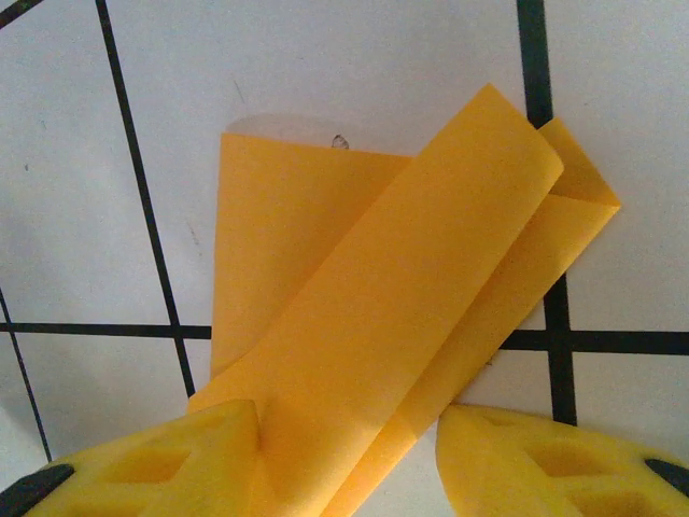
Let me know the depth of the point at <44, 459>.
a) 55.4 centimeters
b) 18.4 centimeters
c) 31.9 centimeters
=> b
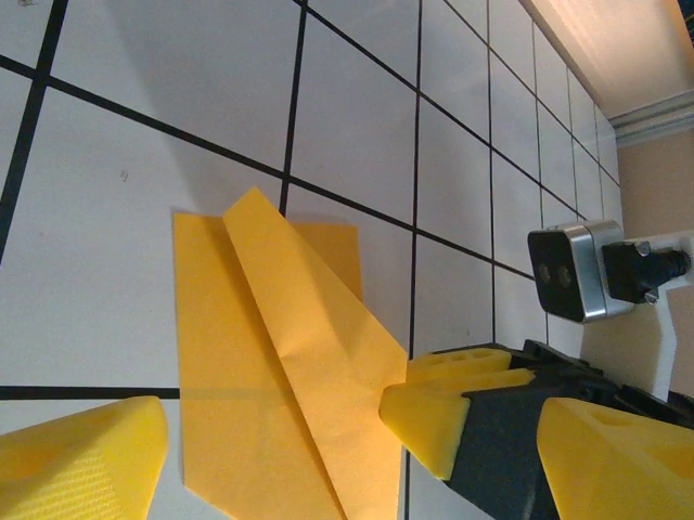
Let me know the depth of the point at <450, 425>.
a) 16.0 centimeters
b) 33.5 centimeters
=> a
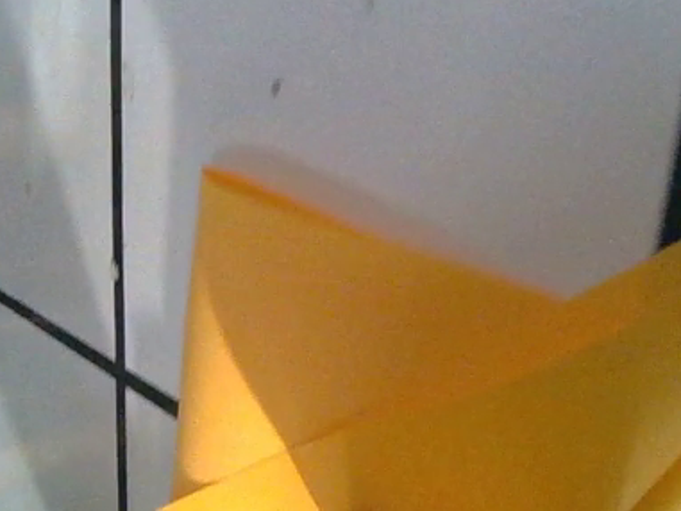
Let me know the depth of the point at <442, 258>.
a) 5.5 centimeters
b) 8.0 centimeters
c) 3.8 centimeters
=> b
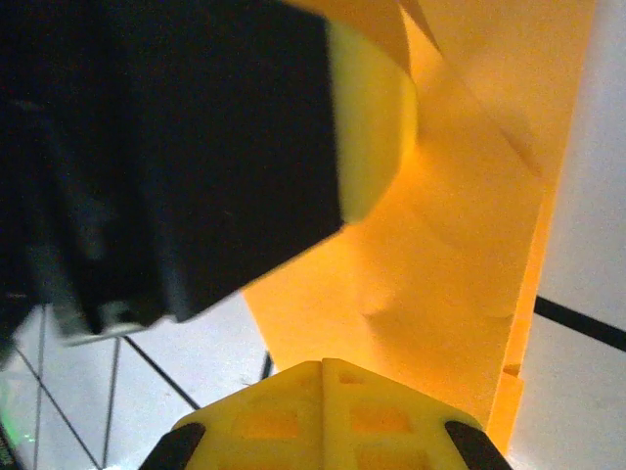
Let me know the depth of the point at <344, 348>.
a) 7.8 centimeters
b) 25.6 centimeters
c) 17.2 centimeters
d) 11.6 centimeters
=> d
